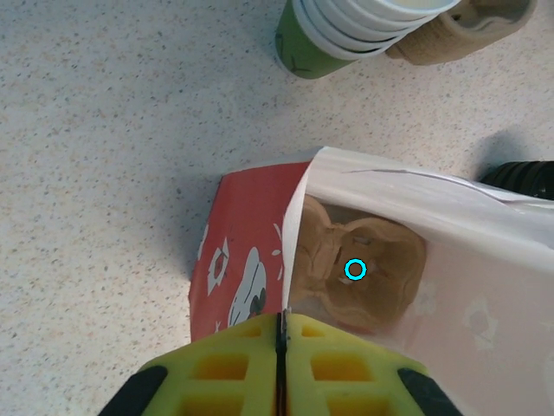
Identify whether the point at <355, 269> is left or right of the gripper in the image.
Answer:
right
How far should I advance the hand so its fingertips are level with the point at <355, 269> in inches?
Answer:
8.7 in
